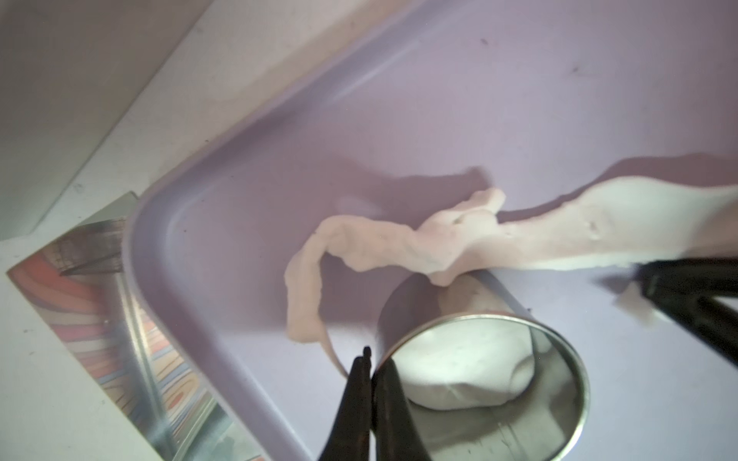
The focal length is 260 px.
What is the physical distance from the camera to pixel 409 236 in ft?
0.336

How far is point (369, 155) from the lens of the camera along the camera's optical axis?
100 mm

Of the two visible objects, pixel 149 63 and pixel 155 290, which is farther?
pixel 155 290

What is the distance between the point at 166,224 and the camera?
0.354 ft

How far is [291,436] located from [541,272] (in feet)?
0.464

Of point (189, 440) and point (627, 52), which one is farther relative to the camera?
point (189, 440)

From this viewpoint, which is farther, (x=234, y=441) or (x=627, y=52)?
(x=234, y=441)

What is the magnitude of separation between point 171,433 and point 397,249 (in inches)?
5.78

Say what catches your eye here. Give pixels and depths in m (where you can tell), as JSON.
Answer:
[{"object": "lilac plastic tray", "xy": [559, 100], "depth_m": 0.094}, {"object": "thin white dumpling wrapper", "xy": [467, 371], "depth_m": 0.108}, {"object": "shiny round metal ring cutter", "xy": [411, 315]}]

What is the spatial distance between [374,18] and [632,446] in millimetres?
217

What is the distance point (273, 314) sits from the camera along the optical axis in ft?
0.383

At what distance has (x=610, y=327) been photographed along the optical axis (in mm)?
113

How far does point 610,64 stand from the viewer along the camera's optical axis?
0.092 m

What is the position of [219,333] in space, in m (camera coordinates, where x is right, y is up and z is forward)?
(-0.070, -0.046, 0.119)

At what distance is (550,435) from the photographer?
9.9 centimetres

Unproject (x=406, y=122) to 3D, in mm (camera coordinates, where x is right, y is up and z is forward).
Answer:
(14, 37, 97)

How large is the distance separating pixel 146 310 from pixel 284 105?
0.106m

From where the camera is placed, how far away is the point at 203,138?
0.329 ft
